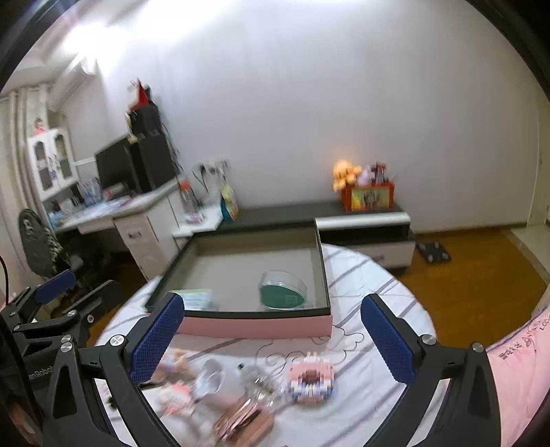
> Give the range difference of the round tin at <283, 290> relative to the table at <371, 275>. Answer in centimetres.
-5 centimetres
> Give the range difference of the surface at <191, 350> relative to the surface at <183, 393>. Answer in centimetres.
8 centimetres
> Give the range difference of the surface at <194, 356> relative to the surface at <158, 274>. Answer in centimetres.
-98 centimetres
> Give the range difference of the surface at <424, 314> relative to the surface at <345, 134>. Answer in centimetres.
-92 centimetres
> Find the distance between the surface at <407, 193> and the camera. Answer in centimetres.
127 centimetres
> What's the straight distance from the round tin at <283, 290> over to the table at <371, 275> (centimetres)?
16 centimetres
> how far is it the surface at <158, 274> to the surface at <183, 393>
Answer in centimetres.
122 centimetres
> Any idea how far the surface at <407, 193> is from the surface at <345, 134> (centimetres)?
62 centimetres
